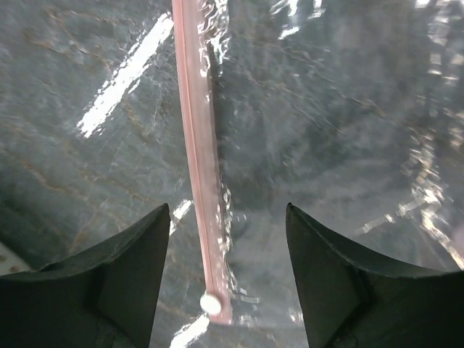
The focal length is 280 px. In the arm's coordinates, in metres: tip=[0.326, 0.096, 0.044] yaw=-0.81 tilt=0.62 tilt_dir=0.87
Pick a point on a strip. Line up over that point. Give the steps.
Strip: pixel (197, 167)
Where the gripper would land: (231, 196)
Gap right in the image ~ -0.020 m
Gap up in the image ~ 0.018 m
Image right, in the arm's axes = (cos(yaw), sin(yaw)) = (cos(-0.81), sin(-0.81)) = (0.689, -0.724)
Image up, in the arm's axes = (-sin(yaw), cos(yaw)) = (0.724, 0.689)
Move = gap right * image right + gap up * image up = -0.020 * (0.689, -0.724) + 0.018 * (0.724, 0.689) = (-0.001, 0.027) m
Target = tip + move = (0.326, 0.096) + (-0.001, 0.027) = (0.325, 0.123) m
Distance to move = sqrt((-0.001)**2 + 0.027**2) = 0.027 m
Lined up before the move (within 0.02 m)? 0.027 >= 0.02, so no
